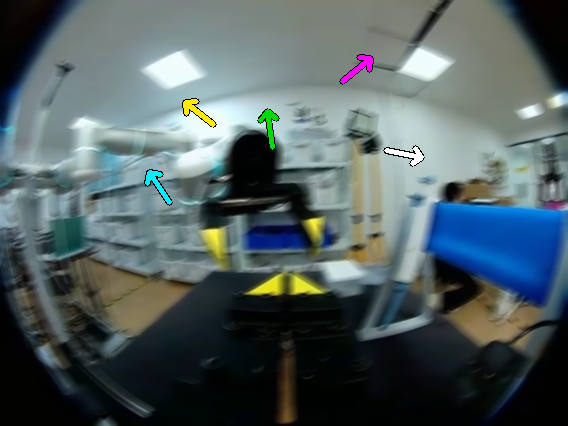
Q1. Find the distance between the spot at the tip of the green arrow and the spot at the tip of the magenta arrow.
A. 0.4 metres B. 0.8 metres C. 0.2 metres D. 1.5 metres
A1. D

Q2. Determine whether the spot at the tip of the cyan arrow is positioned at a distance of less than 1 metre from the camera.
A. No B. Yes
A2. A

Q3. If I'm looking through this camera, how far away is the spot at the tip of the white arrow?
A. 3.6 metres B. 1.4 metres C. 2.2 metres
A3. C

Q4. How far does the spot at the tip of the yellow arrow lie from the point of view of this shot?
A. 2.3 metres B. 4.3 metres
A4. A

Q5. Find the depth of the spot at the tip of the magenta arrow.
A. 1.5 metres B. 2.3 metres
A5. A

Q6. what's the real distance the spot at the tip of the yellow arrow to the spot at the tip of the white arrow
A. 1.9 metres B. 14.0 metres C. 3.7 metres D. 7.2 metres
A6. C

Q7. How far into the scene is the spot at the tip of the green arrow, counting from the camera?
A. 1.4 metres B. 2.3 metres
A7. B

